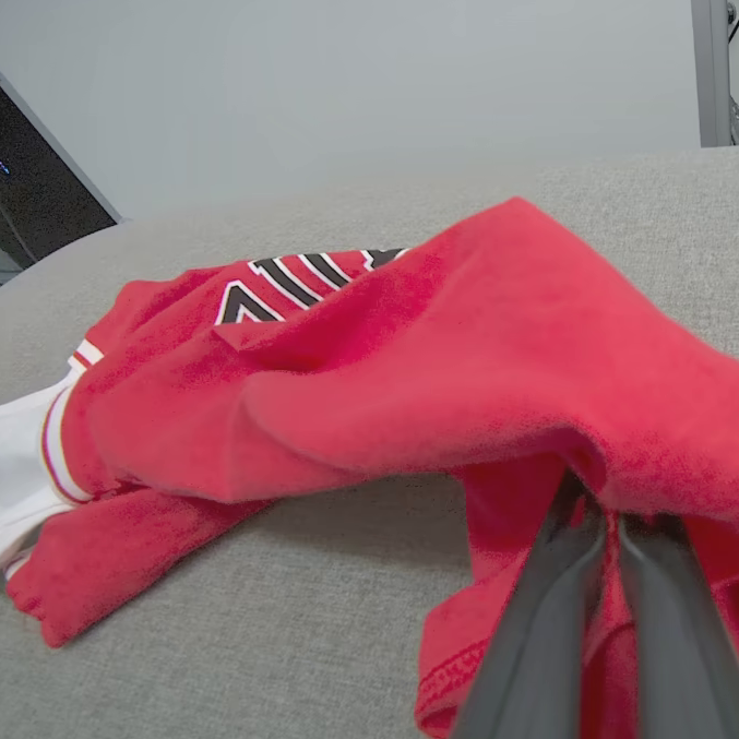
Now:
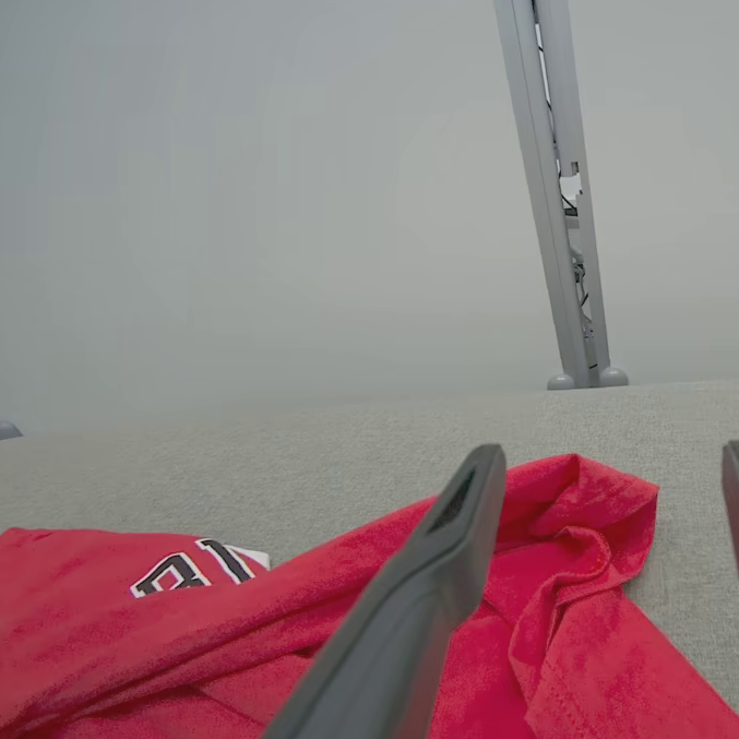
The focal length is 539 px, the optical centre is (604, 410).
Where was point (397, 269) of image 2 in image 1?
[511, 15]
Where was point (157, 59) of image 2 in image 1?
out of view
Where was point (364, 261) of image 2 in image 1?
[471, 7]
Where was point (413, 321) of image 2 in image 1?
[528, 87]
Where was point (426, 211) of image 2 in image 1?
out of view
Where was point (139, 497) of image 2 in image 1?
[285, 254]
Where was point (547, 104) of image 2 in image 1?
out of view
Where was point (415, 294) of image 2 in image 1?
[531, 50]
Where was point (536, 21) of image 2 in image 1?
out of view
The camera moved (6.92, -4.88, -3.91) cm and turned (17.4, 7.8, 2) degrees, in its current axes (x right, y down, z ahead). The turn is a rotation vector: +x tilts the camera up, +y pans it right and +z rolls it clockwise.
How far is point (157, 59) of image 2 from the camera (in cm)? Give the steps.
In image 1: out of view, so can't triangulate
Depth by eye ≈ 57.7 cm
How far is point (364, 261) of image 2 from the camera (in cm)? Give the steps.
In image 1: (471, 7)
Lens distortion: too large to triangulate
Depth by eye ≈ 67.9 cm
